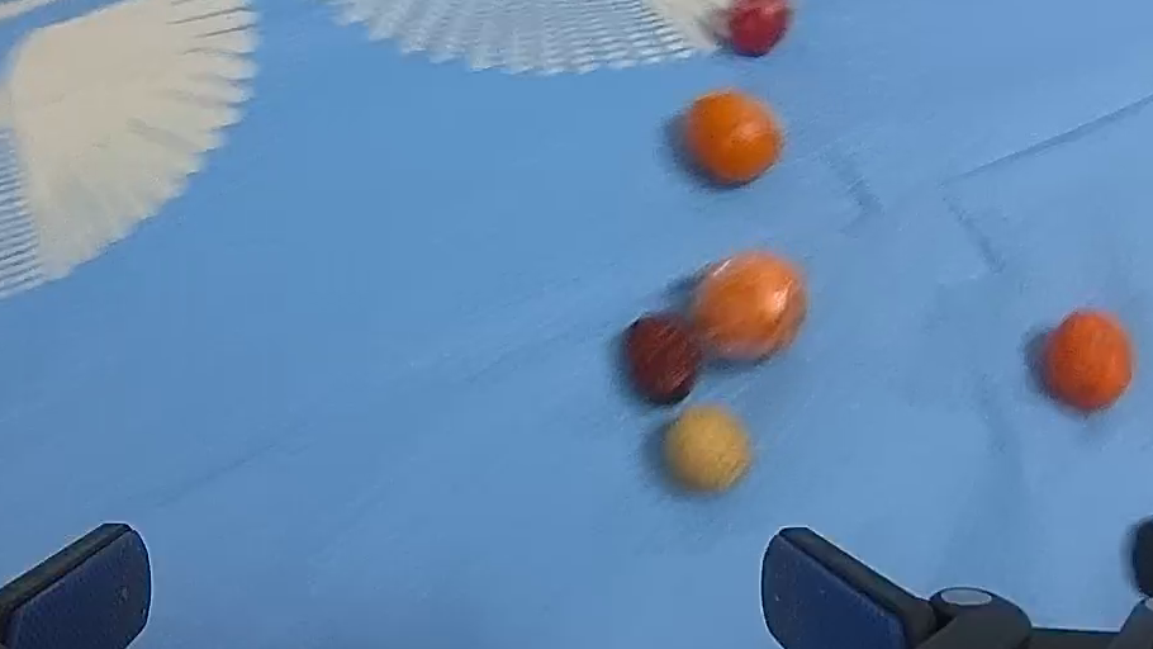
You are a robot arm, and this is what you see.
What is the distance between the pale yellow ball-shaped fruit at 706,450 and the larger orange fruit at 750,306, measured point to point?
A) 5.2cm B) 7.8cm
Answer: A)
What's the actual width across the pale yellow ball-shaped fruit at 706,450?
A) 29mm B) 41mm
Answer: A)
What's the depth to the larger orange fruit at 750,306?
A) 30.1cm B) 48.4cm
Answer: A)
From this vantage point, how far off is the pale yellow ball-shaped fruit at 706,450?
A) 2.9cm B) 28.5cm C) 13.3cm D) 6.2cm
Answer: B)
